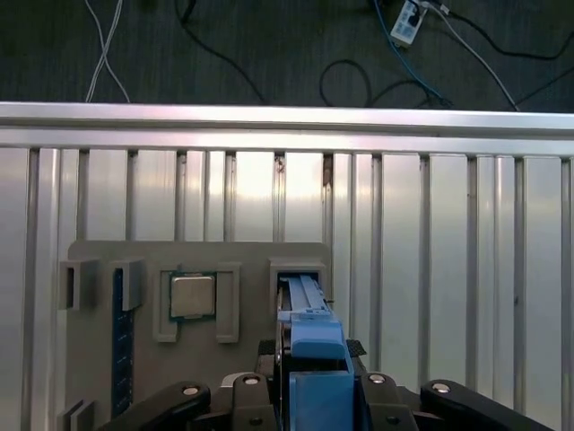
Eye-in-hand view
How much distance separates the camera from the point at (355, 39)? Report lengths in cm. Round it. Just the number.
114

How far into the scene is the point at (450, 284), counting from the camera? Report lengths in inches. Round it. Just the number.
12

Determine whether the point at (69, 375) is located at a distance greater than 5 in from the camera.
Yes.

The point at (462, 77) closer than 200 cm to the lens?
Yes.

